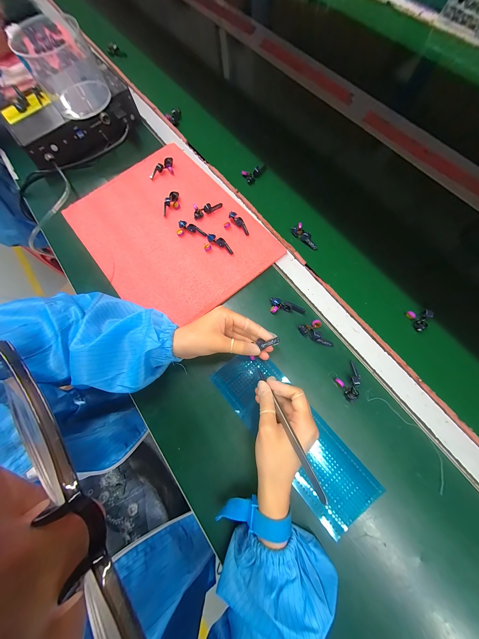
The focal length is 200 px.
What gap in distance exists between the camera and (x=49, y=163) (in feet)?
1.339

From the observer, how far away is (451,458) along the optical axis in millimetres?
254

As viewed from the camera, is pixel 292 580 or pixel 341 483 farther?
pixel 341 483

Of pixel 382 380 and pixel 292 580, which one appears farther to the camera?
pixel 382 380

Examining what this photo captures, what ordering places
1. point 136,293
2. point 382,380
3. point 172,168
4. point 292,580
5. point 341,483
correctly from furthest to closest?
point 172,168 → point 136,293 → point 382,380 → point 341,483 → point 292,580

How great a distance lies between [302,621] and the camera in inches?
6.75

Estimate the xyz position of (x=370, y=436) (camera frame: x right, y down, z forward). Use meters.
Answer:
(0.172, 0.153, 0.266)

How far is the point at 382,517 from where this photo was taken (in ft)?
0.796

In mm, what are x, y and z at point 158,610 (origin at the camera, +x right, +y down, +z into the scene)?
(-74, 264, 183)

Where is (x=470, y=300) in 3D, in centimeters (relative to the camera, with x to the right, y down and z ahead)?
(55.5, -4.6, 48.5)

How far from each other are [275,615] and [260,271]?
365 mm

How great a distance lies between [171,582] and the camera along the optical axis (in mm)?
207

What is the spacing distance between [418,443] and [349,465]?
0.095 m

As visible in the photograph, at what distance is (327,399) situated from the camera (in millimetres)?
283

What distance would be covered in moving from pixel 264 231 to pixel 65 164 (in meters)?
0.430

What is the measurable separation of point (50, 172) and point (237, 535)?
2.277 feet

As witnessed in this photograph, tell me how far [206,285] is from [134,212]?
20.6 cm

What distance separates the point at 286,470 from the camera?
213 mm

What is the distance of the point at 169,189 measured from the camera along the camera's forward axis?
373 millimetres

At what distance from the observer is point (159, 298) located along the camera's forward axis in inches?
12.90

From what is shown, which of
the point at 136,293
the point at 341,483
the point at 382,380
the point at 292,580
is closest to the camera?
the point at 292,580

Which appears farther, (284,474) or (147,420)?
(147,420)

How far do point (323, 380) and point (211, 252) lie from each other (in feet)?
0.877
